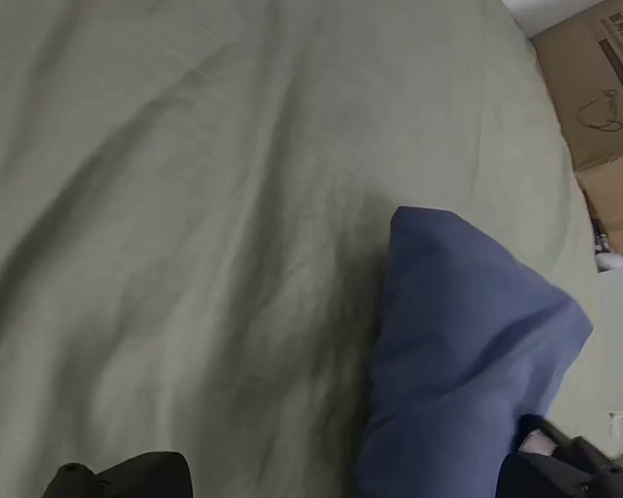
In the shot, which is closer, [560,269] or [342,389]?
[342,389]

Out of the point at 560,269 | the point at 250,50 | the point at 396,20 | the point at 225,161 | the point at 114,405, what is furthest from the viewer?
the point at 560,269

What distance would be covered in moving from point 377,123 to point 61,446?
0.25 m

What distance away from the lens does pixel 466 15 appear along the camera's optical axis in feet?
1.59

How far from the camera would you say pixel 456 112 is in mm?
321

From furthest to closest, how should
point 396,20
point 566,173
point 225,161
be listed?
point 566,173, point 396,20, point 225,161

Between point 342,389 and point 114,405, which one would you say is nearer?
point 114,405

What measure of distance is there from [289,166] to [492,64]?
0.48 metres

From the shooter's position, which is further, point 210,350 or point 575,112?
point 575,112

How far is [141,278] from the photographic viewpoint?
124 mm

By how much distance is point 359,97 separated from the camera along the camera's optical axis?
234mm

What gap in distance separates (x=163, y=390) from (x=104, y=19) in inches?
7.03

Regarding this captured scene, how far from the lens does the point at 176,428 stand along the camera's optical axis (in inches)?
4.51

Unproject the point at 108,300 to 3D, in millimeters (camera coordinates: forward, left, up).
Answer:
(115, 72, -16)

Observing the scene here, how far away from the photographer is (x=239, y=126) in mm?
169

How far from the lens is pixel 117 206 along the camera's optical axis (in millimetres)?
125

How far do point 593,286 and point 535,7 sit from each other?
2.994 feet

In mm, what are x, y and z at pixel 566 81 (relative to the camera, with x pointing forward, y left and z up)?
(747, -667, 481)

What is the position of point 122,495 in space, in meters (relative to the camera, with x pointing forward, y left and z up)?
(0.059, 0.043, -0.051)

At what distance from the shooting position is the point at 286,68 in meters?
0.20

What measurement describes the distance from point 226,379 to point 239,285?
0.04 meters

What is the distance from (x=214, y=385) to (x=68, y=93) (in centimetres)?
13.6

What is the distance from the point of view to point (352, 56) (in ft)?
0.81
